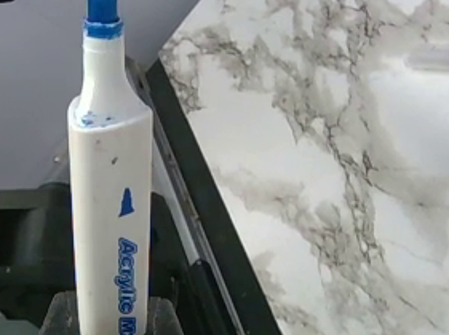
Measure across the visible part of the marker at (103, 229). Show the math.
Real size ~ 1.1 cm
Opposite edges: (74, 229), (149, 229)
Size in the image = 149 - 74 = 75 px
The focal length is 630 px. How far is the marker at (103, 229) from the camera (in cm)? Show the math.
Depth = focal length * real size / size in the image = 630 * 1.1 / 75 = 9.2 cm
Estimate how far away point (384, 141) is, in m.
0.37
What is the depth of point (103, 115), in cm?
8.5
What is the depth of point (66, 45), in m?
0.63
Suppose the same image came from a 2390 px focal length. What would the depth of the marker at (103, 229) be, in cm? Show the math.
Depth = focal length * real size / size in the image = 2390 * 1.1 / 75 = 35.1 cm
